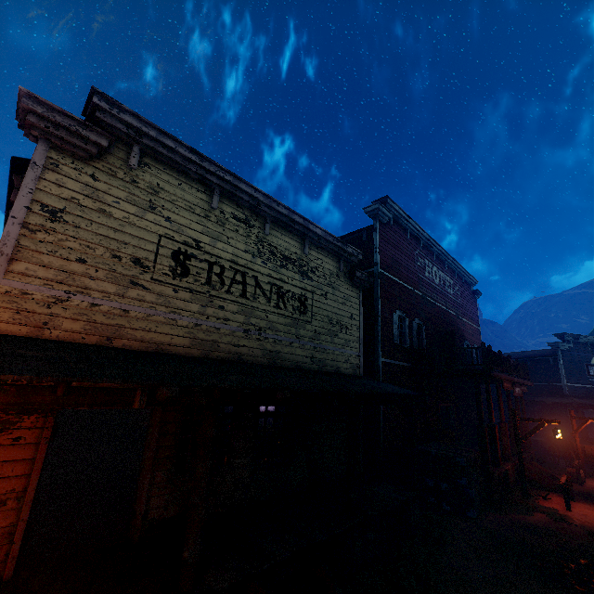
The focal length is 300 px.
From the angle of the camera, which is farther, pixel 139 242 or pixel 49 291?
pixel 139 242

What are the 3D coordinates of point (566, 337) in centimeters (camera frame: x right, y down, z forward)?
(2109, 316, 2323)

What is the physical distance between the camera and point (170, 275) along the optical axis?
642cm

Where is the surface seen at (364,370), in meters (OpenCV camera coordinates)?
(2.84, 3.12, 12.55)

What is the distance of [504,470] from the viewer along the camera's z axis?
1221cm

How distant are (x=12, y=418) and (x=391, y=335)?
40.2 ft

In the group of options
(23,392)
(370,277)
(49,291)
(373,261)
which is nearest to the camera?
(23,392)

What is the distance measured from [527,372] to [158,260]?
73.0 feet

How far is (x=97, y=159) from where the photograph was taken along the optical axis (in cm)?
578

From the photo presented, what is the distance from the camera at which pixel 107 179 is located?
5824 millimetres

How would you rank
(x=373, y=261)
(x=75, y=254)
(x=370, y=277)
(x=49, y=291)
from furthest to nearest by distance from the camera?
(x=373, y=261)
(x=370, y=277)
(x=75, y=254)
(x=49, y=291)

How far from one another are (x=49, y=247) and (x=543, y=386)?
3125 cm

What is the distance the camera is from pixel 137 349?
18.8ft

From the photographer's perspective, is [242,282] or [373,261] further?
[373,261]

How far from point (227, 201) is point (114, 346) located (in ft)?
14.6

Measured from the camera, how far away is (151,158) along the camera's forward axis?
6.55 metres

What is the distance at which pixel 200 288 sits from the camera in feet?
22.6

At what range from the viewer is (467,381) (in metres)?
18.7

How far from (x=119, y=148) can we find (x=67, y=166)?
111 cm

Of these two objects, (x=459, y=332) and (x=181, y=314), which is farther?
(x=459, y=332)

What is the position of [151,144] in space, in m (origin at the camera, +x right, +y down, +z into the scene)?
(-3.12, -3.28, 6.38)

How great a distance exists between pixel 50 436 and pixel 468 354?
75.1 ft

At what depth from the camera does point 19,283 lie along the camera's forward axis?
467 cm
